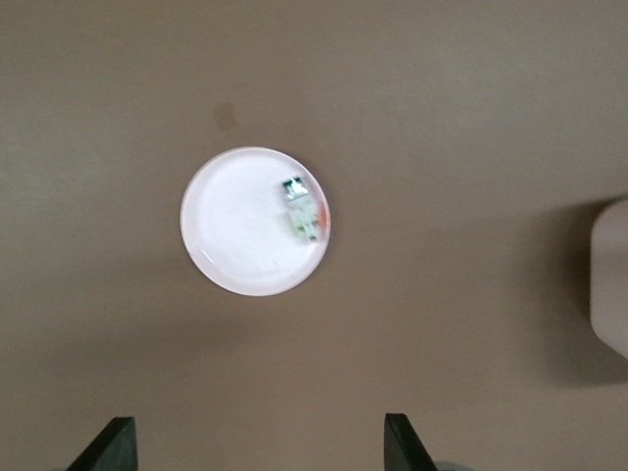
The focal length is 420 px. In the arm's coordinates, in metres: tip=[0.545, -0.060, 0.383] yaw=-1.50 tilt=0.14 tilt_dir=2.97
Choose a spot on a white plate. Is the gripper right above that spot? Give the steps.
White plate: at (241, 239)
Where the gripper would land: (291, 245)
Error right in the picture: about -0.066 m
Error up in the picture: about 0.009 m
Picture right, in the arm's axes = (cos(yaw), sin(yaw)) = (cos(-1.50), sin(-1.50)) = (0.071, -0.997)
Picture up, in the arm's axes = (-sin(yaw), cos(yaw)) = (0.997, 0.071)
Move = error right * picture right + error up * picture up = -0.066 * (0.071, -0.997) + 0.009 * (0.997, 0.071) = (0.004, 0.066) m
Goal = tip + move = (0.545, -0.060) + (0.004, 0.066) = (0.549, 0.006) m
Distance to move = sqrt(0.004^2 + 0.066^2) = 0.066 m
Lined up (within 0.02 m)? 0.066 >= 0.02, so no
